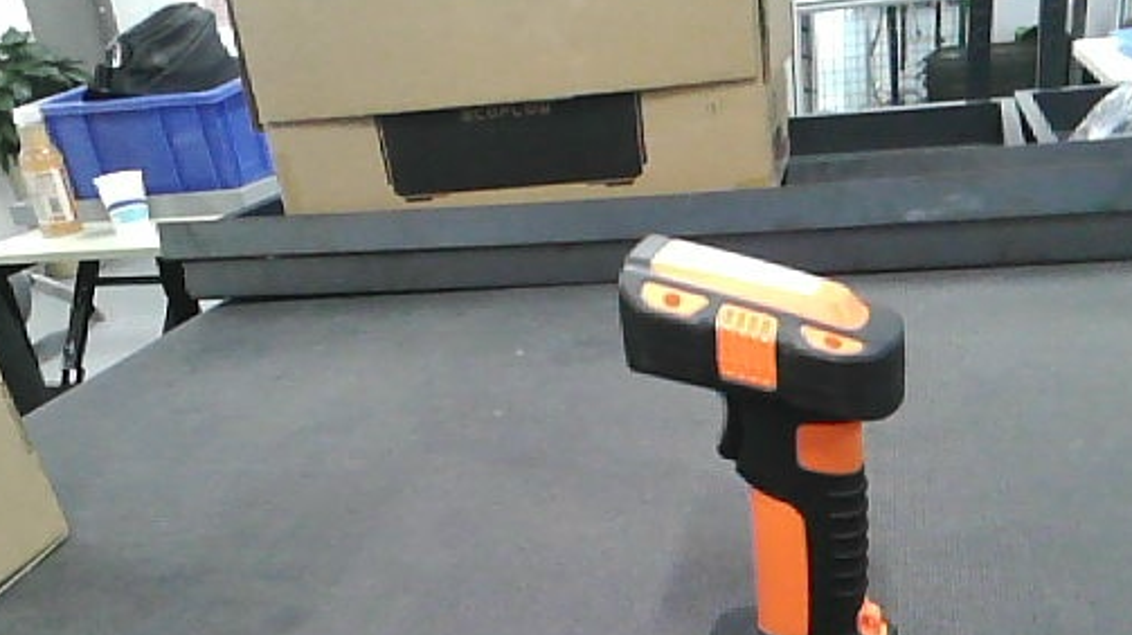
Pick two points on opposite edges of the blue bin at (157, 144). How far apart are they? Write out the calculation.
True span ≈ 15.5 cm
Edge pixels: (155, 96), (160, 193)
Apparent span = √((160 − 155)² + (193 − 96)²) = 97 px
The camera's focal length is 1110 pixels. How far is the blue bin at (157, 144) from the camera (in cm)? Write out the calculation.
Depth = focal length × true span ÷ apparent span = 1110 × 15.5 ÷ 97 = 177.4 cm
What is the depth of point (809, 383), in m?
0.382
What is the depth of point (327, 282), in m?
1.105
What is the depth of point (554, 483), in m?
0.667
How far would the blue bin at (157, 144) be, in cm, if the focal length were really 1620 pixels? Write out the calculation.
Depth = focal length × true span ÷ apparent span = 1620 × 15.5 ÷ 97 = 258.9 cm
